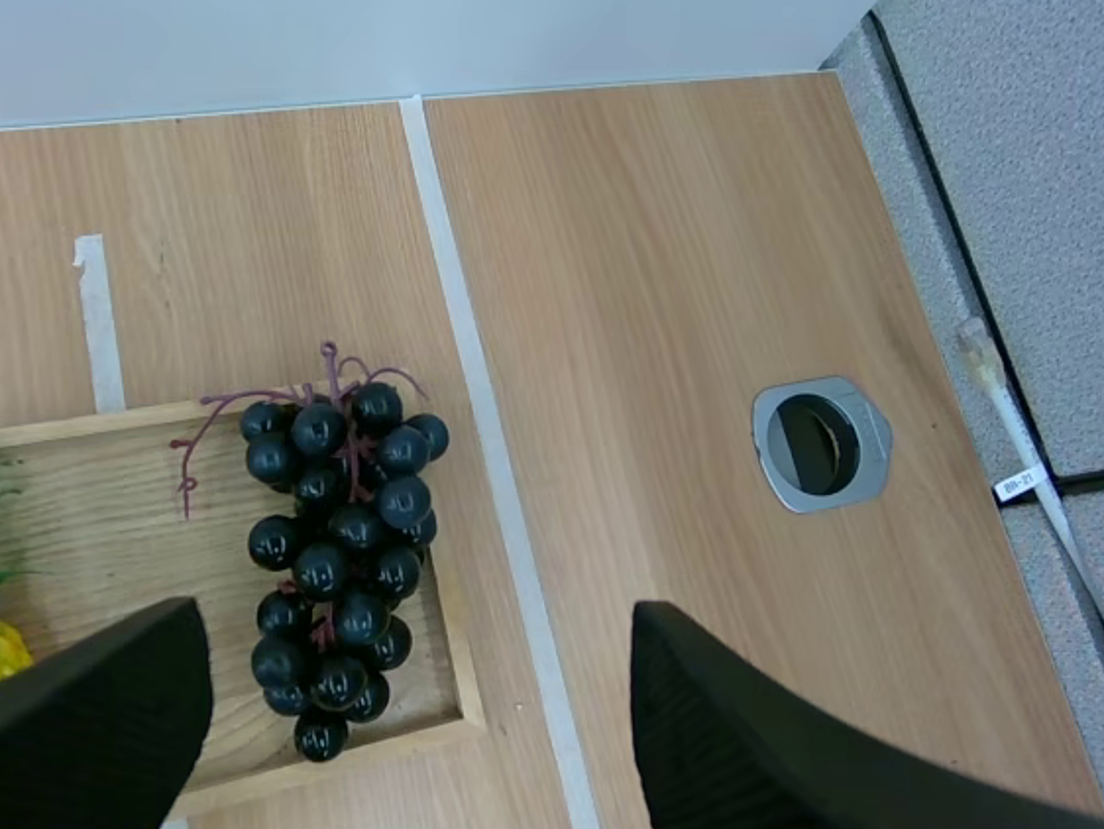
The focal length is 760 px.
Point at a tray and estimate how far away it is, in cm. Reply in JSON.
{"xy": [105, 541], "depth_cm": 31.2}
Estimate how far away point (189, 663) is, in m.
0.11
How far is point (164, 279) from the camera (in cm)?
35.2
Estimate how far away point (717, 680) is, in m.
0.08
